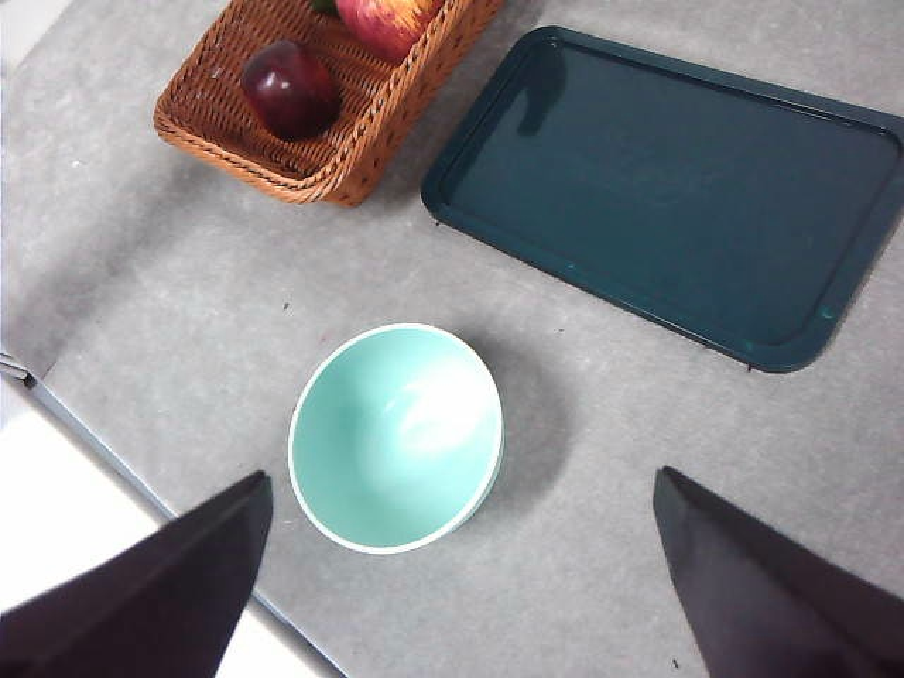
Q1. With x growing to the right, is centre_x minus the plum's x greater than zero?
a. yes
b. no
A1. a.

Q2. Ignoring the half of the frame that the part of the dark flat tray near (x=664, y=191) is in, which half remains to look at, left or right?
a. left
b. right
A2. a.

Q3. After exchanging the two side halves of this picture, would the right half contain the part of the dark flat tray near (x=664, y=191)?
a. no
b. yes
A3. a.

